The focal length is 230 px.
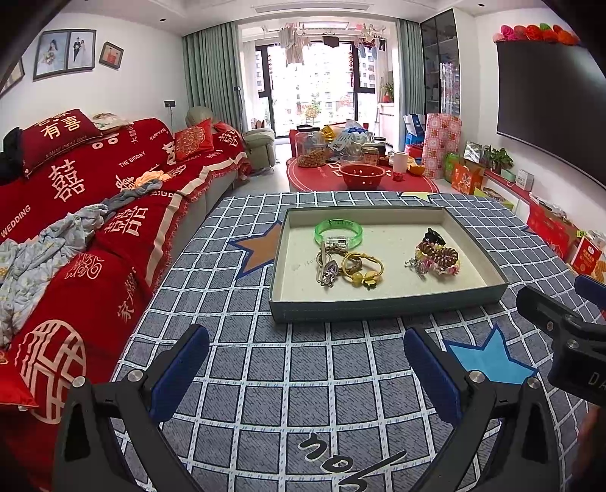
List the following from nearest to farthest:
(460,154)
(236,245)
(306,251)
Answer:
1. (306,251)
2. (236,245)
3. (460,154)

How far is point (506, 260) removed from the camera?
28.7cm

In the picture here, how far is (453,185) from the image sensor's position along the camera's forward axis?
2067 millimetres

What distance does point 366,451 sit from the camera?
0.425 feet

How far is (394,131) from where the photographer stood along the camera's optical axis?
3.115 meters

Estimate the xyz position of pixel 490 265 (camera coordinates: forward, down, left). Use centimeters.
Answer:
(24.8, 0.8, -25.4)

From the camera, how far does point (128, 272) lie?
0.659m

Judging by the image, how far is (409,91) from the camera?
2475 mm

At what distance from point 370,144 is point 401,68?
2.496 m

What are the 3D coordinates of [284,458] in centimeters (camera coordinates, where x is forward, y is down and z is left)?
(13.0, 15.3, 1.6)

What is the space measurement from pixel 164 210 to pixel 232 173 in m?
1.184

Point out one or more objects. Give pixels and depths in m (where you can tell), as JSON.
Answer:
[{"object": "beaded bracelet", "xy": [449, 270]}, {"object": "shallow grey-green tray", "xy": [386, 305], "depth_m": 0.220}, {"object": "low red table", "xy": [316, 179], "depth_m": 0.987}, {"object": "black clip", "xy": [433, 237], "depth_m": 0.327}, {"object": "green bangle", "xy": [338, 233]}, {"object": "red sofa", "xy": [101, 167]}]

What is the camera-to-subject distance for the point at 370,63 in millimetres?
3243

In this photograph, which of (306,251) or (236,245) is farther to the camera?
(236,245)

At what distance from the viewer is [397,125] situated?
9.472 feet

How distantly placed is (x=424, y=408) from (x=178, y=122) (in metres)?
3.354

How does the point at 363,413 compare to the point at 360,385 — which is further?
the point at 360,385

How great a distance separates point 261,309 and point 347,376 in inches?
4.80
